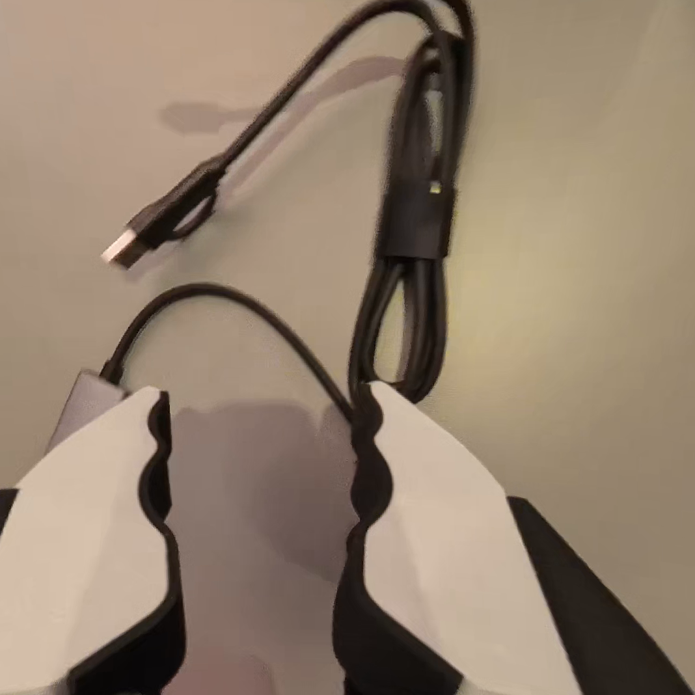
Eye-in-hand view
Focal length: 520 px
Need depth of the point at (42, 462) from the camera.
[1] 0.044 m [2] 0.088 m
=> 2
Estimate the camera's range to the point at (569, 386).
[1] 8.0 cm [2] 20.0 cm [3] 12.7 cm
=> 2
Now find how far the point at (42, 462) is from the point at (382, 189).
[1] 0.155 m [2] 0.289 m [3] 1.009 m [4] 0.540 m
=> 1
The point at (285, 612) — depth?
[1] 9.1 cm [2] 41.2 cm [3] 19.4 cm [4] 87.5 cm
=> 3
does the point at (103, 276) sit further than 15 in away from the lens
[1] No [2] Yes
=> 1
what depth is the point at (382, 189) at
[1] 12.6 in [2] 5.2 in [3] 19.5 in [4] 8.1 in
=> 4
